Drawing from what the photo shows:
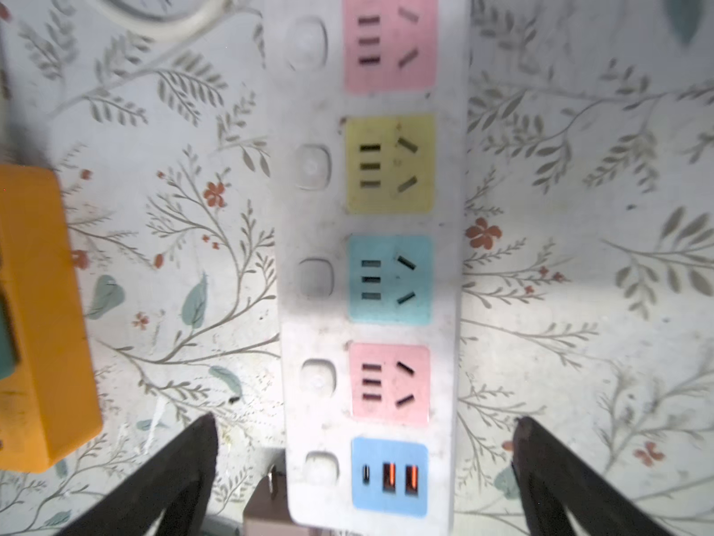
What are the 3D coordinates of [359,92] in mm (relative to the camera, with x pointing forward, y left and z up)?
(111, -1, 62)

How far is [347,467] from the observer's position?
139 mm

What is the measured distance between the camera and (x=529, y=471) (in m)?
0.088

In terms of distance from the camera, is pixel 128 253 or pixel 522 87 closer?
pixel 522 87

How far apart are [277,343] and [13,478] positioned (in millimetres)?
234

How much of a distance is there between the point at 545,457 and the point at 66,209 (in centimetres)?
25.5

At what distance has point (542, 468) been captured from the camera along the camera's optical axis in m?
0.081

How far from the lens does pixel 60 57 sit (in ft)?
0.541

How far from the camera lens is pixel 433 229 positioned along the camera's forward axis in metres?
0.114

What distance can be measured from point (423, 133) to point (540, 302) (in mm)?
93

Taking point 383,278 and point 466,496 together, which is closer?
point 383,278

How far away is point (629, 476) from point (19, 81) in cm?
37.8

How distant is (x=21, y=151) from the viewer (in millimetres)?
179

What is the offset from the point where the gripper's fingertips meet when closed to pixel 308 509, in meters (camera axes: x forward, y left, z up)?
(0.051, 0.025, -0.060)

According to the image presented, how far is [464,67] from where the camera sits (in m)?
0.104

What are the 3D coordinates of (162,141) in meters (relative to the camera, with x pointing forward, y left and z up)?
(0.162, 0.104, 0.063)

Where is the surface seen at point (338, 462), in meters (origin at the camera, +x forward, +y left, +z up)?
(0.139, 0.008, -0.083)

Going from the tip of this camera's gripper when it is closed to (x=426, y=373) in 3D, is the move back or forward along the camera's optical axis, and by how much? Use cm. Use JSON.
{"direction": "forward", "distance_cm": 2.9}

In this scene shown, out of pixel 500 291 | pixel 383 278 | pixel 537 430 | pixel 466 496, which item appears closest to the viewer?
pixel 537 430

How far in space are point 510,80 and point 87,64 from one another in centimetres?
21.6

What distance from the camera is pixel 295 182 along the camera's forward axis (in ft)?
0.399

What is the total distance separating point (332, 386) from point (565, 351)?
0.365 ft

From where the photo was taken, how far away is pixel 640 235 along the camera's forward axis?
5.01 inches

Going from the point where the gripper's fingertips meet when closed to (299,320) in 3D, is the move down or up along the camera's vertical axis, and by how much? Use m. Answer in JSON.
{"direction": "up", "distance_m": 0.027}

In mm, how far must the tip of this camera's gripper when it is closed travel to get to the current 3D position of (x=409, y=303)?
48

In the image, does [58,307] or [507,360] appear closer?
[507,360]

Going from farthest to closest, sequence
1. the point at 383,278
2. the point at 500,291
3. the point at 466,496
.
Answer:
the point at 466,496 > the point at 500,291 > the point at 383,278
